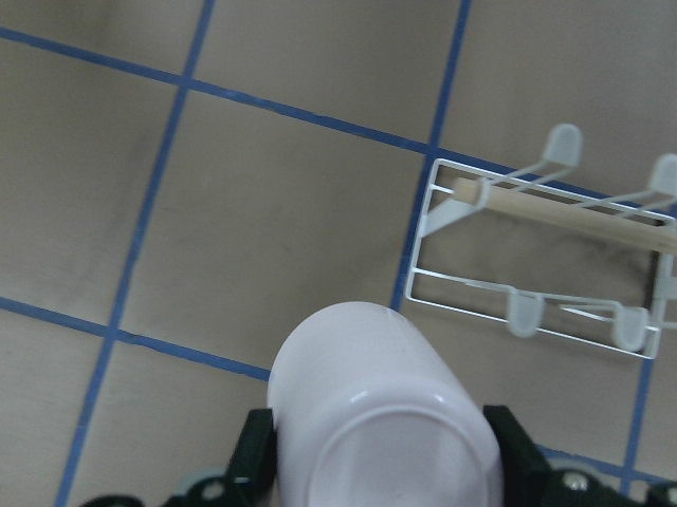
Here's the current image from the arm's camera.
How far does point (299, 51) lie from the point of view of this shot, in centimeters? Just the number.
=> 46.6
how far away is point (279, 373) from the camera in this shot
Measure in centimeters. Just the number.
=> 16.6
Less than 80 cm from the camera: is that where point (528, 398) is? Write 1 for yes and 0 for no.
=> 1
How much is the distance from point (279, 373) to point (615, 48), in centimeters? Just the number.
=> 48.7
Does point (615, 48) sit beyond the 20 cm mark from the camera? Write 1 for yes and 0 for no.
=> 1
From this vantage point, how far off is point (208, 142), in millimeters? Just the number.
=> 456
